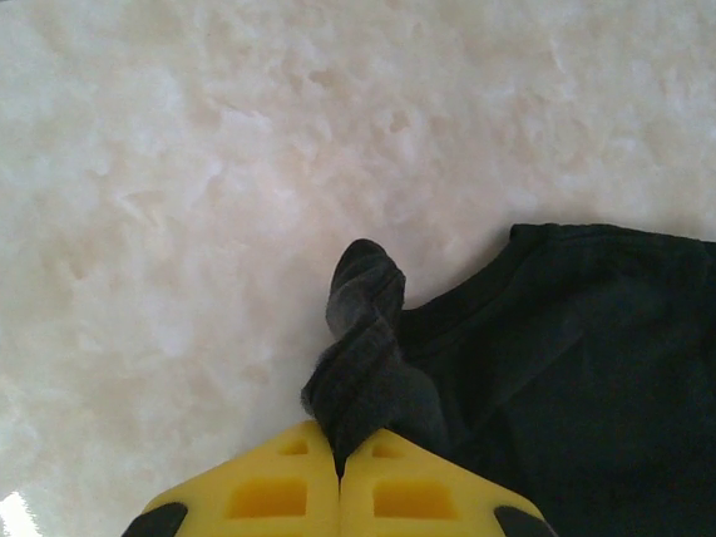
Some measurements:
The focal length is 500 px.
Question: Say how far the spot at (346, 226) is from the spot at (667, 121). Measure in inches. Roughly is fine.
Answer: Looks like 10 in.

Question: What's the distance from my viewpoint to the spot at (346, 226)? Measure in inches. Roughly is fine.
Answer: The depth is 10 in.

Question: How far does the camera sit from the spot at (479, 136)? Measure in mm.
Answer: Close to 296 mm.

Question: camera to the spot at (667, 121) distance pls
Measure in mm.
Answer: The depth is 350 mm.

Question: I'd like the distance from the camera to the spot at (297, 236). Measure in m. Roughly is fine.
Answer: 0.26 m, roughly.

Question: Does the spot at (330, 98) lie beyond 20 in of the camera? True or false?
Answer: False.

